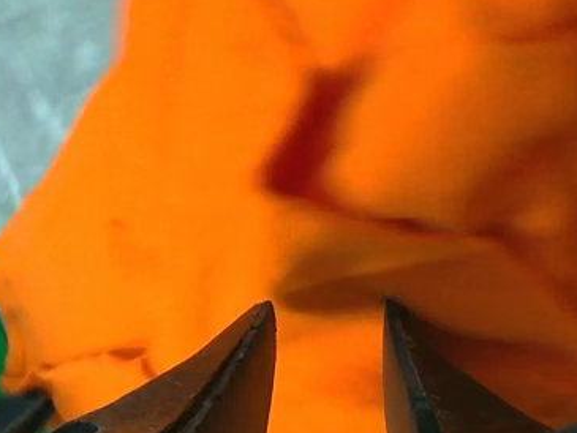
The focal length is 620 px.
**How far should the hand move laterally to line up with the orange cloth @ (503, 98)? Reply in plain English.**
The lateral offset of the orange cloth @ (503, 98) from the gripper fingertips is 31 mm right.

